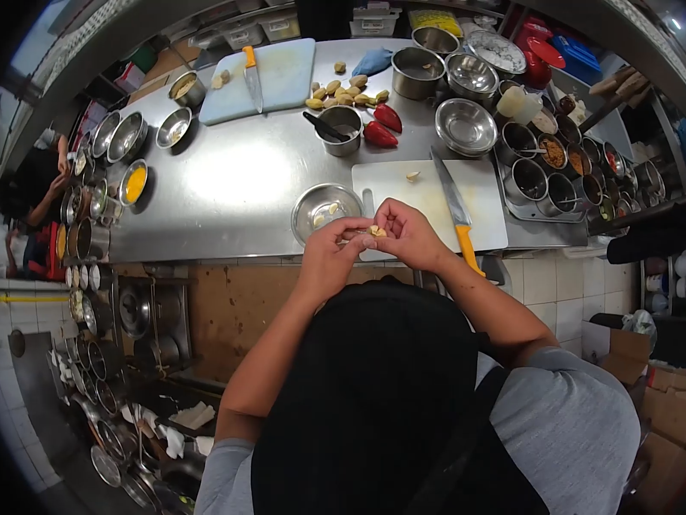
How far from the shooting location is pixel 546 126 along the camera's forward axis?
0.562 meters

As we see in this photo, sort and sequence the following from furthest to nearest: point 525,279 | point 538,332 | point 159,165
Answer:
point 525,279 → point 159,165 → point 538,332

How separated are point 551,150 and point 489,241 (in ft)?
1.188

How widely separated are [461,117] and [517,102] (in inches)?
7.00

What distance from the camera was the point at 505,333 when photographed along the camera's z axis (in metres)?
0.347

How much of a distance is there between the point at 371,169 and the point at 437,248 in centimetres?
33.7

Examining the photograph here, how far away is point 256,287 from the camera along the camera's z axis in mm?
1593

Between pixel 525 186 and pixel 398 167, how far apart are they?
0.378 metres

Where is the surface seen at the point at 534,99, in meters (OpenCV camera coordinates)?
(0.498, -0.428, 0.468)

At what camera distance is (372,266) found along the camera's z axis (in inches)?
56.93

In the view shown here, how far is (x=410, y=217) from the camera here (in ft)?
1.320

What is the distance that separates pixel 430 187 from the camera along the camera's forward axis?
640 mm

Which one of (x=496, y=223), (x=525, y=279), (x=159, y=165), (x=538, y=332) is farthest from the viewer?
(x=525, y=279)

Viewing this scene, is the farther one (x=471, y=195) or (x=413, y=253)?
(x=471, y=195)

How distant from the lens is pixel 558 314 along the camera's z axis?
4.415 ft

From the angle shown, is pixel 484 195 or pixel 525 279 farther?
pixel 525 279

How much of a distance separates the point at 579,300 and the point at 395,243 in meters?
1.933

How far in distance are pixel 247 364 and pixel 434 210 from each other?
0.549m

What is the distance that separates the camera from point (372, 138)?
0.652 metres

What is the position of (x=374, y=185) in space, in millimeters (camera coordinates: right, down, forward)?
(79, -182, 651)

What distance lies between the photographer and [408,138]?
671mm

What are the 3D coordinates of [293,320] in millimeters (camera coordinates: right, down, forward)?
(-72, 91, 369)
